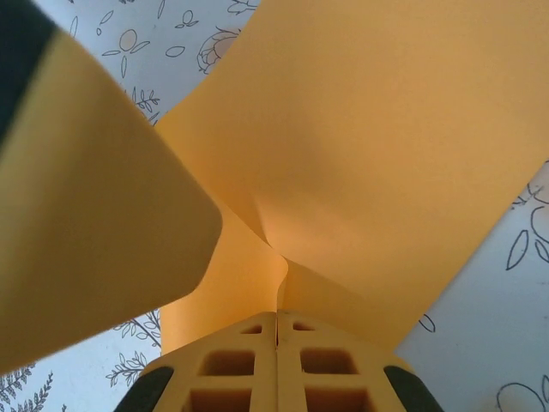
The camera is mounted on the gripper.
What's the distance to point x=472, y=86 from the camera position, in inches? About 3.5 inches.
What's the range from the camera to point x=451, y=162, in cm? About 8.8 centimeters.
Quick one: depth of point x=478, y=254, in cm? About 8.2 centimeters.
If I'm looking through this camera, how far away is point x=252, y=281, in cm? About 10.1 centimeters.
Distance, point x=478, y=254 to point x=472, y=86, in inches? About 1.7 inches.
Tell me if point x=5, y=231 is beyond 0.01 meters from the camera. Yes.
